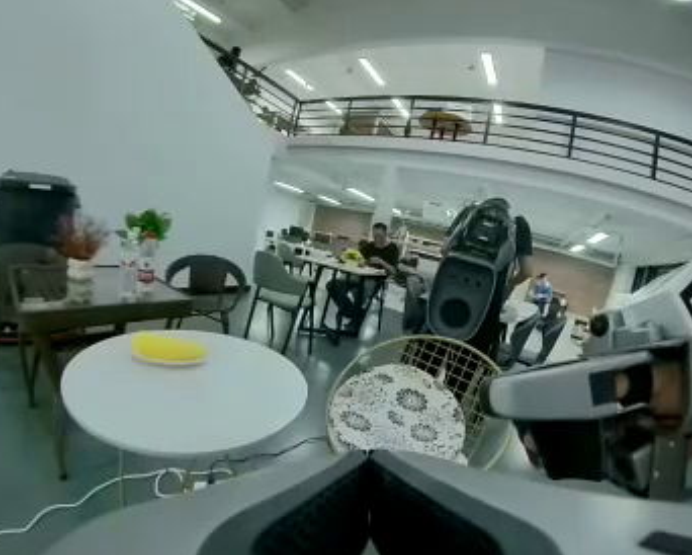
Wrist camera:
Q1. Where along the depth axis is the corn cob near (173, 353), counting from the camera?
A: 61 cm
B: 30 cm
C: 124 cm
A1. A: 61 cm

Q2. Measured from the camera, is the spot at (185, 144) farther than the spot at (427, 191)?
A: No
B: Yes
A2. A: No

Q3. Is it the case that the spot at (324, 25) is closer to the camera than the spot at (227, 219)?
A: No
B: Yes
A3. A: No

Q4. What's the z-distance of the spot at (219, 136) from the camera?
A: 318 cm
B: 592 cm
A4. A: 318 cm

Q5. Not the pixel distance, the real one: how far is the corn cob near (173, 353) from the spot at (324, 25)?
A: 1925 cm
B: 605 cm
C: 1079 cm
A5. B: 605 cm

Q6. the depth at the spot at (272, 71)?
A: 252 cm
B: 380 cm
C: 571 cm
A6. C: 571 cm

Q7. what depth is the spot at (201, 398) at
A: 52 cm
B: 10 cm
C: 30 cm
D: 17 cm
A7. A: 52 cm

Q8. The spot at (219, 136) and the spot at (201, 398): distance?
A: 341 cm
B: 201 cm
C: 578 cm
A8. A: 341 cm

